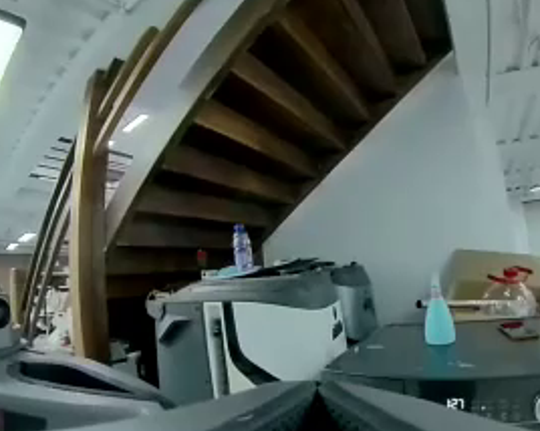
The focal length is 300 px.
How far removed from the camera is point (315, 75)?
1599mm

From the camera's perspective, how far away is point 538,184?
3999 mm

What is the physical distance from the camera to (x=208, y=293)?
106.4 cm

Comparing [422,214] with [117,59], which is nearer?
[117,59]

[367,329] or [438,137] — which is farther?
[438,137]

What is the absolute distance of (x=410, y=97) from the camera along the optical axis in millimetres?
2029

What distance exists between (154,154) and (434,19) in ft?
6.222

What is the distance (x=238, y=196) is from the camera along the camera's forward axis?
7.304 feet

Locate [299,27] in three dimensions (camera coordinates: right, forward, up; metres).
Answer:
(0.114, 1.341, 0.906)

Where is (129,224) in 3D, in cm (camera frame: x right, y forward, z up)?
(-83.1, 177.8, -4.9)

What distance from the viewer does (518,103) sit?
2636 millimetres

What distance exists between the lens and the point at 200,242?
2.183m

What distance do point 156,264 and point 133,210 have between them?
2.153 ft

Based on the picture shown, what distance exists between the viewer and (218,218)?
2.056 m

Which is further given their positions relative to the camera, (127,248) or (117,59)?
(127,248)

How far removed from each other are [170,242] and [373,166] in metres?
1.518

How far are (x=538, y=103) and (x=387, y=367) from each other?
377.5 cm

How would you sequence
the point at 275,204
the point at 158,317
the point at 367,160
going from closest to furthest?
the point at 158,317 → the point at 367,160 → the point at 275,204

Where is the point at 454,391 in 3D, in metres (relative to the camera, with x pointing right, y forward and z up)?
(0.350, 0.471, -0.349)

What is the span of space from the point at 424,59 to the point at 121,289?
263.8 cm

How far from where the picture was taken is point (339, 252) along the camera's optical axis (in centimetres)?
221.4

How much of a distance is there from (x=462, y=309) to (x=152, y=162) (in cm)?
161.7

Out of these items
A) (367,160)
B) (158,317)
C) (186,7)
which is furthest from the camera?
(367,160)
